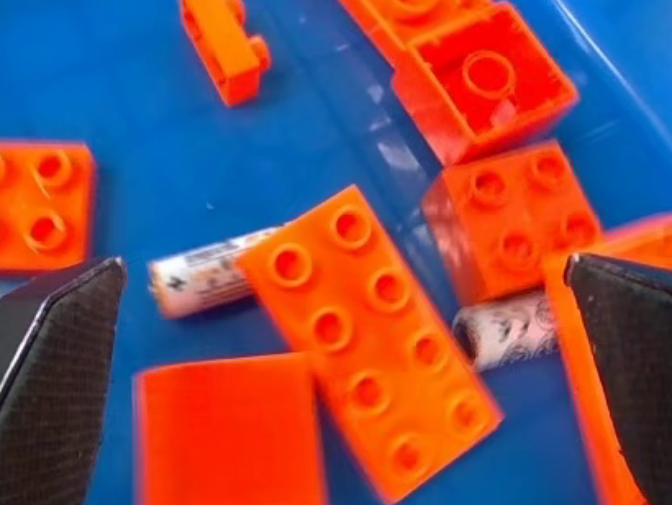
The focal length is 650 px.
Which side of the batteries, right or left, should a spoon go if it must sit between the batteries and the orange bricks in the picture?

right

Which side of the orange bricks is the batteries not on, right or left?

right

